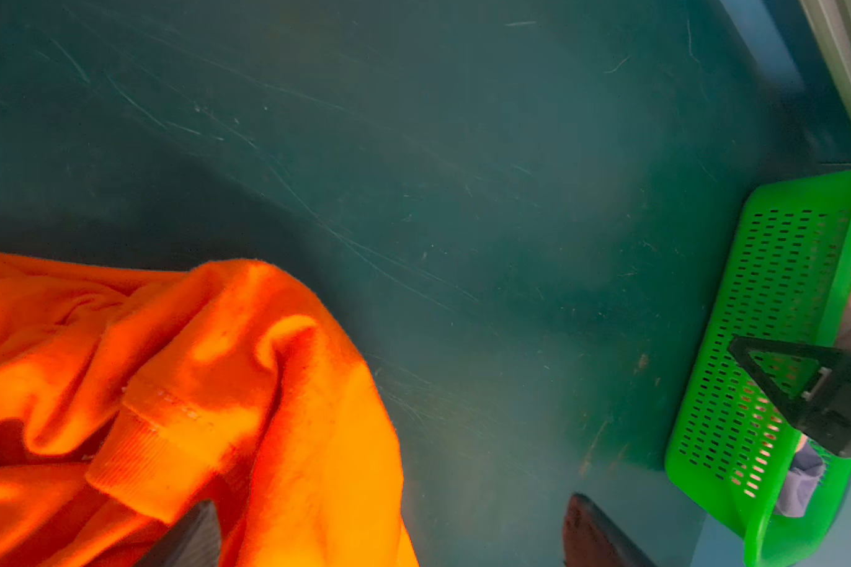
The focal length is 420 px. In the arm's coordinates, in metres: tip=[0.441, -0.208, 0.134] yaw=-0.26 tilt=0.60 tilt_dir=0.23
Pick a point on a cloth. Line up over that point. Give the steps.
Cloth: at (86, 398)
Spot straight below the gripper: (297, 367)
Gap right in the image ~ -0.062 m
Gap up in the image ~ 0.002 m
Image right, in the arm's axes = (cos(yaw), sin(yaw)) = (cos(-0.26), sin(-0.26)) = (0.966, -0.257)
Image up, in the arm's axes = (-sin(yaw), cos(yaw)) = (0.257, 0.966)
Move = gap right * image right + gap up * image up = -0.062 * (0.966, -0.257) + 0.002 * (0.257, 0.966) = (-0.059, 0.018) m
Target = tip + move = (0.441, -0.208) + (-0.059, 0.018) = (0.382, -0.190) m
Length of the move = sqrt((-0.059)**2 + 0.018**2) = 0.062 m
Lined up before the move (within 0.02 m)? 0.062 >= 0.02, so no
